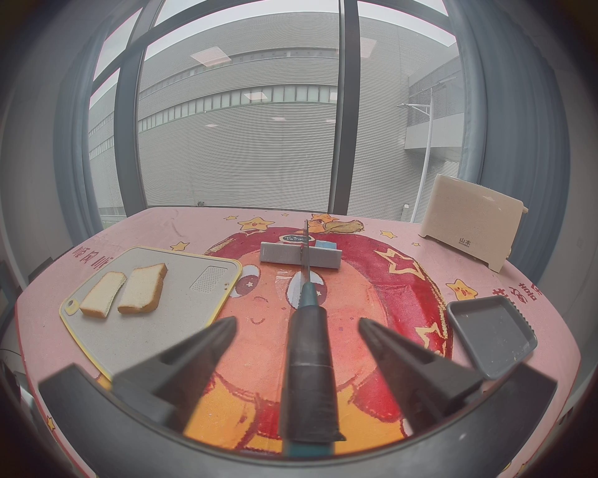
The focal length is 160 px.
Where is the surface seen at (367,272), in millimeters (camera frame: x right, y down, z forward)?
(101, 48, 223)

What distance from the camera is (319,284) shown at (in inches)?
7.80

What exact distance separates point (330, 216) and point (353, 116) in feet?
1.506

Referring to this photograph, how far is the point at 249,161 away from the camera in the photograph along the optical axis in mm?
941

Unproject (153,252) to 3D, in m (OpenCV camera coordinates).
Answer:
(-0.258, 0.024, 0.230)

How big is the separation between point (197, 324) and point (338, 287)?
0.529 ft

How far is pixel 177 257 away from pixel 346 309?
0.257 meters

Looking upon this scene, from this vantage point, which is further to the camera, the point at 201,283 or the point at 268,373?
the point at 201,283

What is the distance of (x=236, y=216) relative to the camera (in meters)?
0.411

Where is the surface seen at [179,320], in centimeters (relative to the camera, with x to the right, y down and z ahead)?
(-11.6, 8.0, 12.8)

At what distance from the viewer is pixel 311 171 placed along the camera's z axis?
0.940m

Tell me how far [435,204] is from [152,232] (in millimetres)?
671

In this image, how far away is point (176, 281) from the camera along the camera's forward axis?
176mm

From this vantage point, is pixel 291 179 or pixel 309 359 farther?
pixel 291 179

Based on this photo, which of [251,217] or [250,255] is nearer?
[250,255]

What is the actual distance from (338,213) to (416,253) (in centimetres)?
47.3

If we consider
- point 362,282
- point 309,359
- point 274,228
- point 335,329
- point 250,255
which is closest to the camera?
point 309,359

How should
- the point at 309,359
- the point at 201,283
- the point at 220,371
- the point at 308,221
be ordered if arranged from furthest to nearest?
the point at 308,221, the point at 201,283, the point at 220,371, the point at 309,359

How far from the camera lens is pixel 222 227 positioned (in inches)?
13.57

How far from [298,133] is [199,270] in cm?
87.9

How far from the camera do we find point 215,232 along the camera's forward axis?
0.319 meters

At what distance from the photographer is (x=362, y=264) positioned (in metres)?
0.240

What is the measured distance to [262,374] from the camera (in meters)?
0.100
